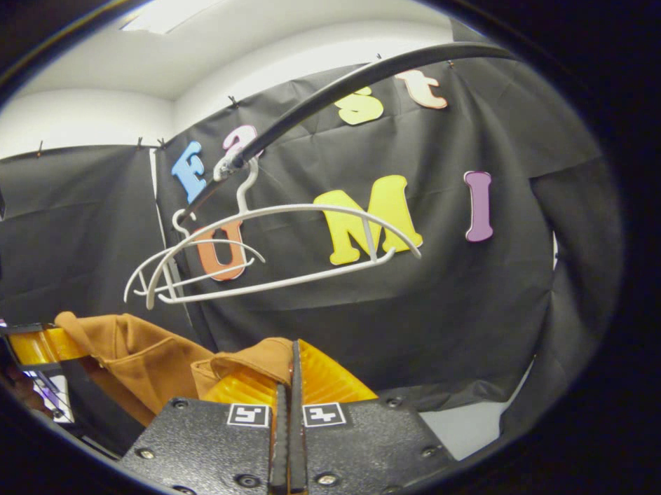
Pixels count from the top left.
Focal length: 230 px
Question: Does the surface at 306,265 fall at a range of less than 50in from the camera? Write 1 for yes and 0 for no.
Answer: 1

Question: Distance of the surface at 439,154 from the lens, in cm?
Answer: 72.4cm.

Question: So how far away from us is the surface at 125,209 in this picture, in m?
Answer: 0.733m.

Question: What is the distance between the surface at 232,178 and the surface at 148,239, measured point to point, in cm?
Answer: 54.5cm.

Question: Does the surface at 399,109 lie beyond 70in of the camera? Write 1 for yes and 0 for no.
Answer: 0

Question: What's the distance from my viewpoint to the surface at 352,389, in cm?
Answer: 7.8cm.

